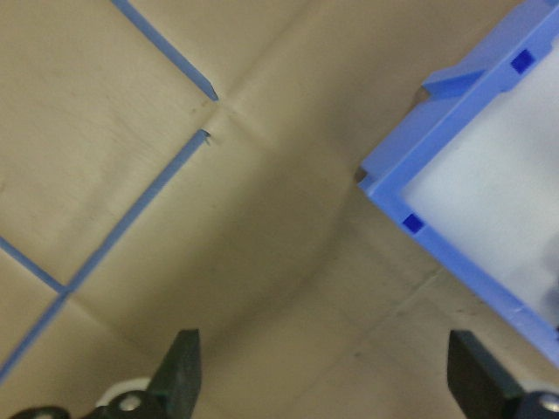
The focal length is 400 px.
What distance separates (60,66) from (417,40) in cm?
29.9

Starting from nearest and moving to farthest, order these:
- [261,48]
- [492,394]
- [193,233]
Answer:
[492,394], [261,48], [193,233]

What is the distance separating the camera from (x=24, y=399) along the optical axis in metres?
0.419

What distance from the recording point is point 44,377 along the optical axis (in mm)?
413

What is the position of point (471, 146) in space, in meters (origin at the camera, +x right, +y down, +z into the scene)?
(0.159, -0.054, 0.343)

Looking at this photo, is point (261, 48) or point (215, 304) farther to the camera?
point (215, 304)

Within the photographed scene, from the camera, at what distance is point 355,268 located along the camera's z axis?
1.229ft

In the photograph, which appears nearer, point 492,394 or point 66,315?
point 492,394

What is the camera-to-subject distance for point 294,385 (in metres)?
0.404

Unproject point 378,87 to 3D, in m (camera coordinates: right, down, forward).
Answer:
(0.080, -0.102, 0.339)

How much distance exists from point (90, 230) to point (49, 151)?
0.078 meters

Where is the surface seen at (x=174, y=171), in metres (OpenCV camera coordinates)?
(-0.097, -0.034, 0.361)

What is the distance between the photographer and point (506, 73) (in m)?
0.209

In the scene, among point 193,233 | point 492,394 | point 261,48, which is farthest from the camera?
point 193,233

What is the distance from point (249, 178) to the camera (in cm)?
36.0

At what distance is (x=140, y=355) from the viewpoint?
0.403 meters

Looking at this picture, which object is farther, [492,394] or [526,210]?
[526,210]

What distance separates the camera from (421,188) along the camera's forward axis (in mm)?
352

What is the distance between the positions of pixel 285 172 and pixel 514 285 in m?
0.234

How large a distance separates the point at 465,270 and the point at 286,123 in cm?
18.8

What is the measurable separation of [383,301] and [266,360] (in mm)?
128

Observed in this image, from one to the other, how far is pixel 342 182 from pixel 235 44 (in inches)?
5.79

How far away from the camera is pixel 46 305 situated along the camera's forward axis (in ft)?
1.294
